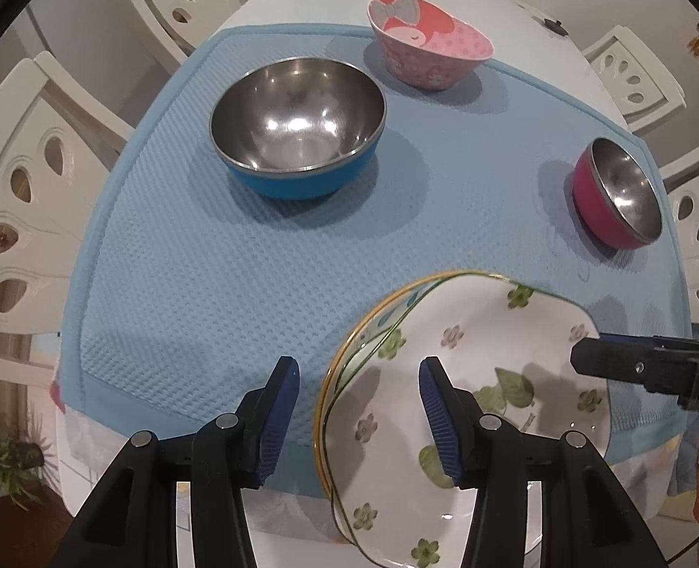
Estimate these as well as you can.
Query: Distance from camera to the surface at (532, 104) minus distance to the surface at (293, 170): what is it?
Result: About 12.2 cm.
Query: In this picture, how far from the camera is the surface at (473, 110)?
Result: About 24.6 cm.
Query: Could you figure out which of the surface at (264, 363) and the surface at (429, 36) is farther away?
Result: The surface at (429, 36).
Query: Between the surface at (565, 130) and the surface at (338, 134), which is further from where the shot was taken?
Result: The surface at (565, 130).
Query: what is distance between the surface at (473, 110) and the surface at (264, 363)
Result: About 29.2 cm.
